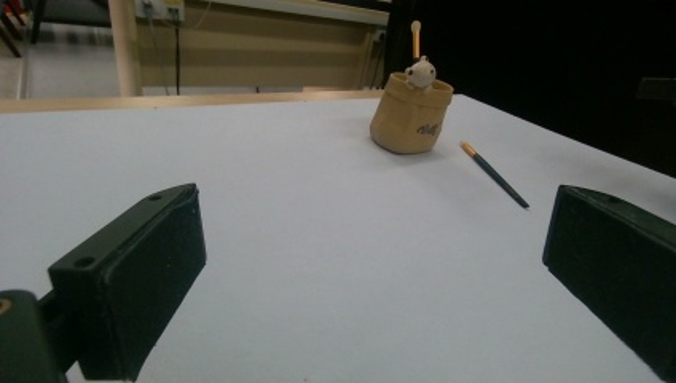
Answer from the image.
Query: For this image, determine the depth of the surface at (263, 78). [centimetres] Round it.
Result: Roughly 171 centimetres
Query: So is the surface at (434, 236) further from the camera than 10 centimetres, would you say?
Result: Yes
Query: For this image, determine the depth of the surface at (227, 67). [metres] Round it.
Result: Roughly 1.58 metres
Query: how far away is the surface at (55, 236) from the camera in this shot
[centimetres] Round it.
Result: Roughly 20 centimetres
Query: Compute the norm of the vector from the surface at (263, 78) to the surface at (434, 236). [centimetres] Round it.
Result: Roughly 161 centimetres
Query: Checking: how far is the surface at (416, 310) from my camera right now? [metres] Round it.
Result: Roughly 0.21 metres
